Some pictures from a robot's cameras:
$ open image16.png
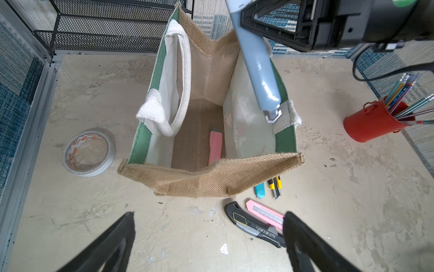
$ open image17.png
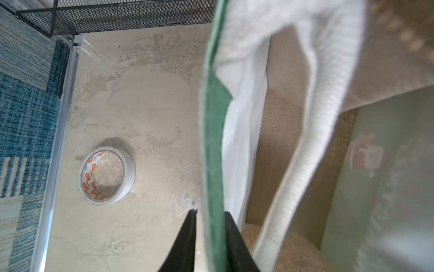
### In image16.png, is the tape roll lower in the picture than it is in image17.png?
no

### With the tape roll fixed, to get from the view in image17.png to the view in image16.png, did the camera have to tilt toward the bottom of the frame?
yes

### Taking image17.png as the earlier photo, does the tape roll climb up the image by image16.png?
yes

